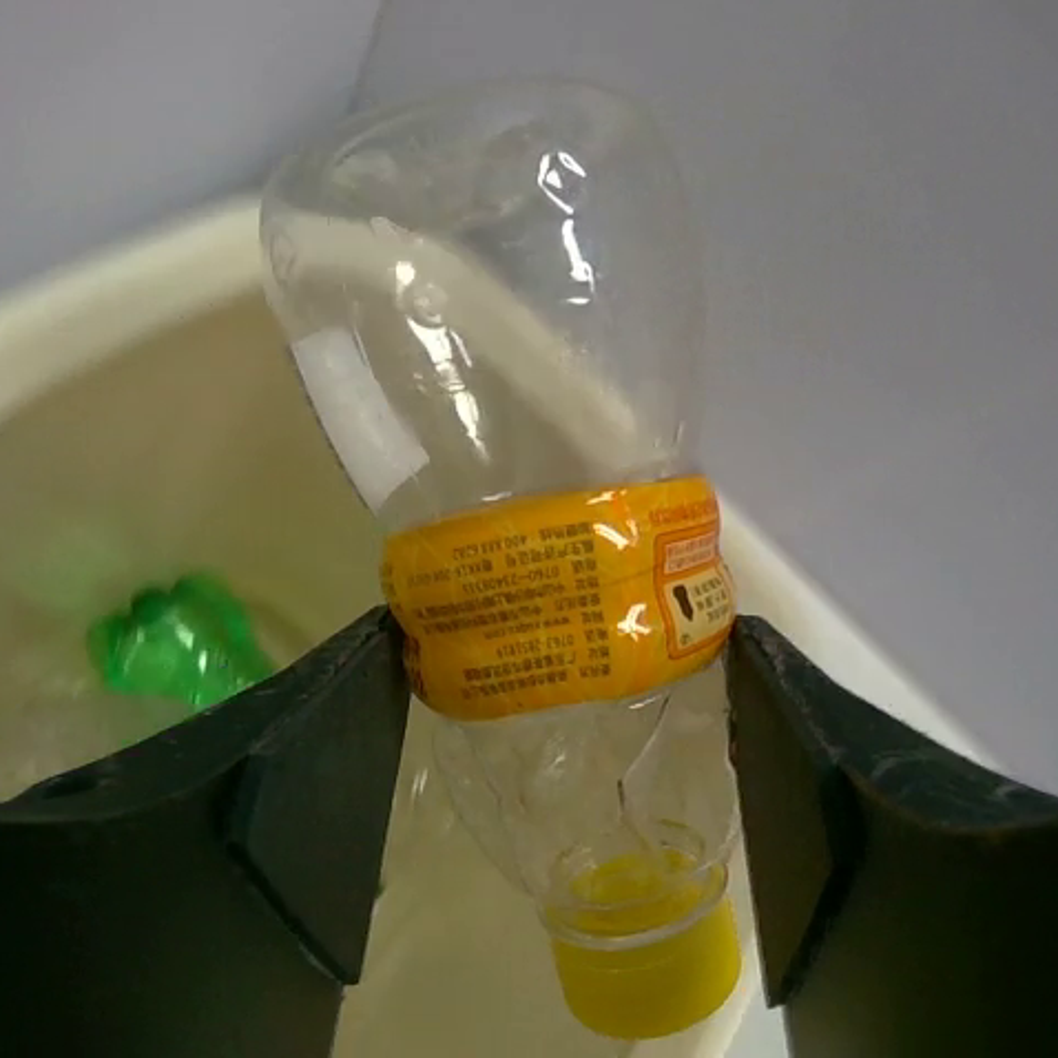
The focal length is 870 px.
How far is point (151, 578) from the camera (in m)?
0.322
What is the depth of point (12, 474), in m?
0.195
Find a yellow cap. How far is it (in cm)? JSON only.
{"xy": [649, 968], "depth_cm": 13.5}
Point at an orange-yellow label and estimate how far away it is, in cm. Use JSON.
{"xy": [569, 598], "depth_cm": 11.7}
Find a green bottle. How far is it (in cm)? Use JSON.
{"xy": [182, 642], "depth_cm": 31.4}
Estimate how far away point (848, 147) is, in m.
0.394
